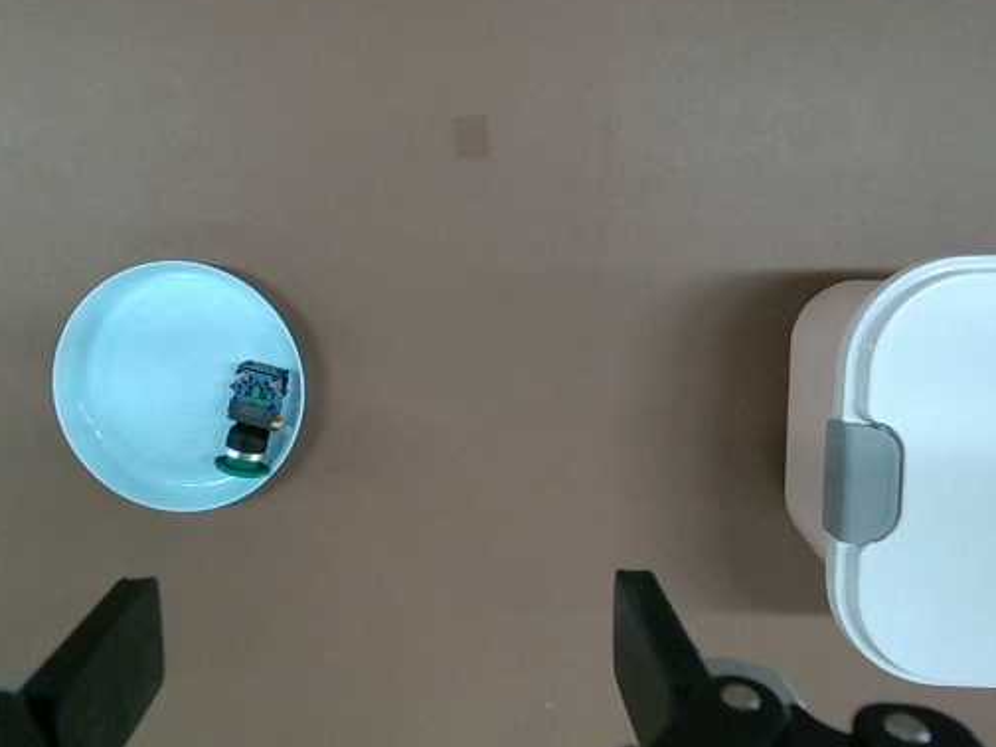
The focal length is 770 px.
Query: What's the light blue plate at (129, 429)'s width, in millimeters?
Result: about 185 millimeters
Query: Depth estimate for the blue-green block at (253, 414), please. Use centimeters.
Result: about 53.8 centimeters
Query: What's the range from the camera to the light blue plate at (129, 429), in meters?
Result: about 0.573 meters
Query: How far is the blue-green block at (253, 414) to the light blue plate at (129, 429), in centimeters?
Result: about 11.0 centimeters
